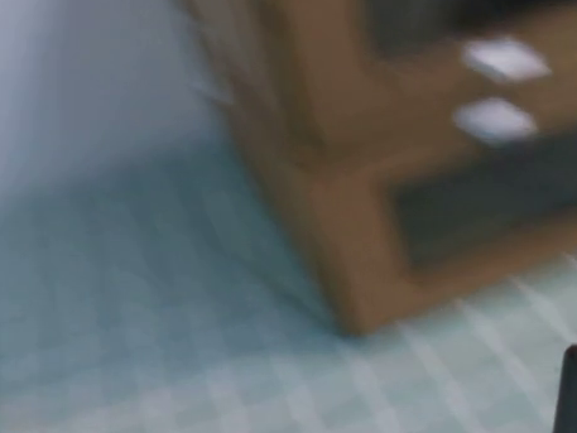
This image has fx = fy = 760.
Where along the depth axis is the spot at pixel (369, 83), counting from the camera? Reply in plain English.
14.5 in.
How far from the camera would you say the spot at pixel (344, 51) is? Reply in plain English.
The camera is 14.0 in from the spot at pixel (344, 51).
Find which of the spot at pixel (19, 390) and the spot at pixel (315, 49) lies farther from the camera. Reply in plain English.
My answer is the spot at pixel (19, 390).
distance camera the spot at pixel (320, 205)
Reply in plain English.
Looks like 15.5 in.
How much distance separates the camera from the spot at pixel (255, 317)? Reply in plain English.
18.7 in, roughly.
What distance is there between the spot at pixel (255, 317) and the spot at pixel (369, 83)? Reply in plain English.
That's roughly 6.9 in.
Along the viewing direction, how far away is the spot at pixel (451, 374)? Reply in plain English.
Roughly 16.0 in.
